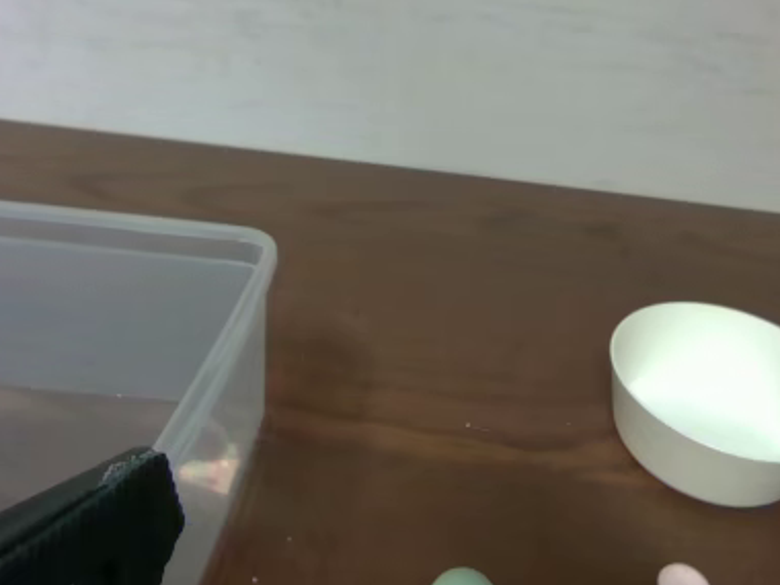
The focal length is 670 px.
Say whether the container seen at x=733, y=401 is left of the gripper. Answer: no
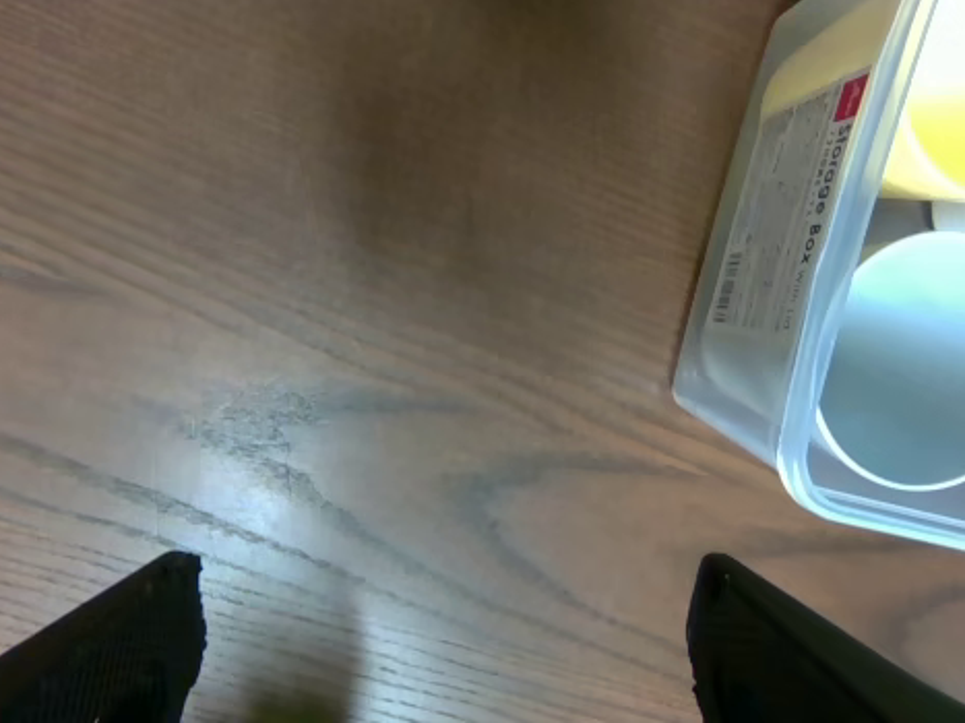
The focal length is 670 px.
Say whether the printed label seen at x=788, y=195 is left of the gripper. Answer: no
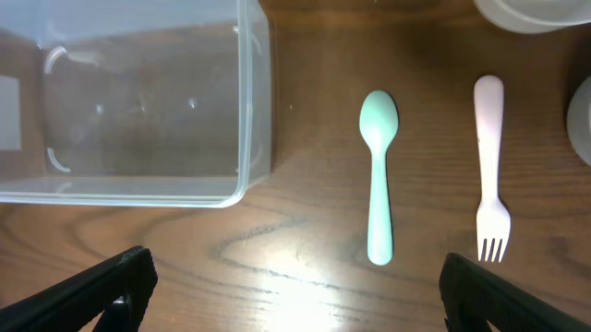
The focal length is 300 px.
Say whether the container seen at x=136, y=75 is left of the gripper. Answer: yes
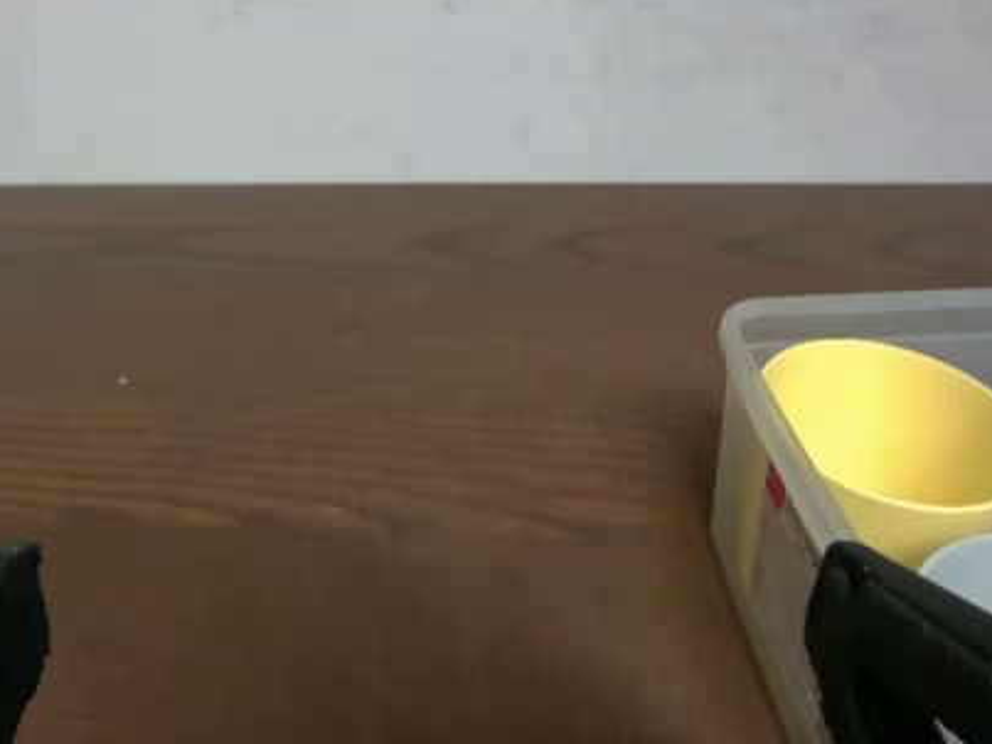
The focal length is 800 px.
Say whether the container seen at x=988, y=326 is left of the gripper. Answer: no
